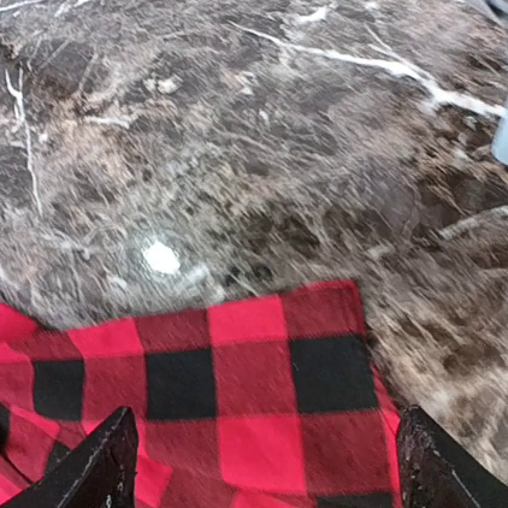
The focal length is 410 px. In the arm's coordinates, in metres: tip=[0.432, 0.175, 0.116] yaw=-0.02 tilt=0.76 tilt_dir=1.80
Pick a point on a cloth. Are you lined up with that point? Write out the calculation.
Cloth: at (261, 406)
Spot straight below the gripper: (314, 385)
Offset right in the image ≈ -0.026 m
Offset up in the image ≈ -0.012 m
Image right, in the arm's axes = (cos(yaw), sin(yaw)) = (cos(-0.02), sin(-0.02)) = (1.000, -0.020)
Image up, in the arm's axes = (-sin(yaw), cos(yaw)) = (0.020, 1.000)
Move = offset right × image right + offset up × image up = -0.026 × (1.000, -0.020) + (-0.012) × (0.020, 1.000) = (-0.026, -0.011) m
Target = tip + move = (0.432, 0.175) + (-0.026, -0.011) = (0.406, 0.164) m
Distance to move = √((-0.026)² + (-0.011)²) = 0.028 m
Lined up (within 0.02 m)? 0.028 ≥ 0.02, so no
